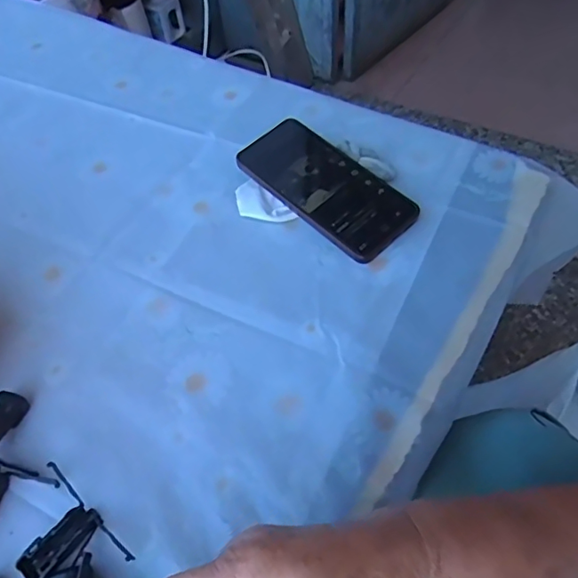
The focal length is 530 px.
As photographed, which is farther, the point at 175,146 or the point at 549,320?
the point at 549,320

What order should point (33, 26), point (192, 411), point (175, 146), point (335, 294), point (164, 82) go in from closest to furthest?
point (192, 411) → point (335, 294) → point (175, 146) → point (164, 82) → point (33, 26)

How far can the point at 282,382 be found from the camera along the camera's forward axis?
37.4cm

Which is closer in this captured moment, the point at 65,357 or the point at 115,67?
the point at 65,357

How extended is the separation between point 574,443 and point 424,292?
0.488ft

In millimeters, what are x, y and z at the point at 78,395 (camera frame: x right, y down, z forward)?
(-152, 77, 380)

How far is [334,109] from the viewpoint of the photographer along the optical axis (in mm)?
565

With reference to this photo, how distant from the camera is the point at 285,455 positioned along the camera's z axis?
1.128ft

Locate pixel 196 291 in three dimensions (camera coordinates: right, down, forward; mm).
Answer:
(-75, 2, 430)

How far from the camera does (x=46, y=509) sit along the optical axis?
0.334 metres

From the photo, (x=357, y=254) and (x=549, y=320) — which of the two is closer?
(x=357, y=254)

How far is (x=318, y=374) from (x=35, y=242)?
0.951 ft

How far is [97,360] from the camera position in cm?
39.7

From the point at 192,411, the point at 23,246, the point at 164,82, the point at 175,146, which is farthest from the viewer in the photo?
the point at 164,82

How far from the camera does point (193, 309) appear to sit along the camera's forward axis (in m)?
0.421

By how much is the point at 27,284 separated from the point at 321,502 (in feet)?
0.994

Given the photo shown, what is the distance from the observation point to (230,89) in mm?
598

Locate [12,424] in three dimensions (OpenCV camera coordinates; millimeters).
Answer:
(-190, 93, 361)

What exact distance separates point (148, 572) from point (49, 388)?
0.504ft

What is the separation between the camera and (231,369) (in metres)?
0.386

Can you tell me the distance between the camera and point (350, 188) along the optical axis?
0.470m

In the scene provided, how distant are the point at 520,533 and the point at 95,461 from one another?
0.258 metres

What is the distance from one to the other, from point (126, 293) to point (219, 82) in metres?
0.304
